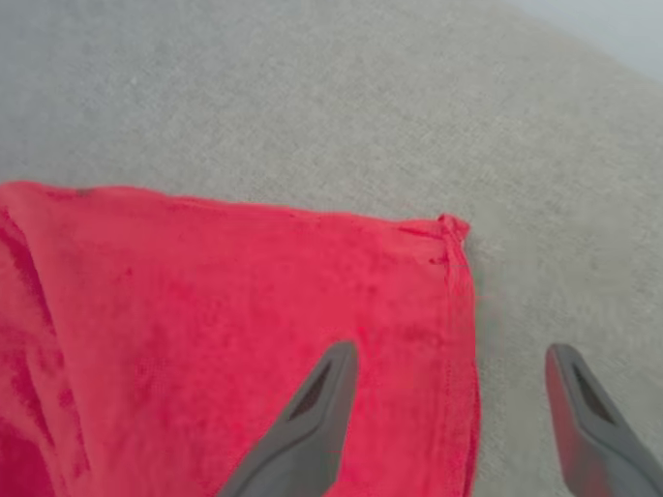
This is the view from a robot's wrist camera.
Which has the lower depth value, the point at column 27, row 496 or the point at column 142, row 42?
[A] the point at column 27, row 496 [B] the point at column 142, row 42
[A] the point at column 27, row 496
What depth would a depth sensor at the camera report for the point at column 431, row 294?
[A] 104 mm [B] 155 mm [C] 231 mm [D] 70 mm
[C] 231 mm
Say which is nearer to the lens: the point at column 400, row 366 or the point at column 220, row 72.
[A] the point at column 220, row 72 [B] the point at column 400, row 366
[B] the point at column 400, row 366
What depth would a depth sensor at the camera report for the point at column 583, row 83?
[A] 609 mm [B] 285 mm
[B] 285 mm
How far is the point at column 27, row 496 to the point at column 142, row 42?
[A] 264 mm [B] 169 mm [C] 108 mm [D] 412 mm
[A] 264 mm
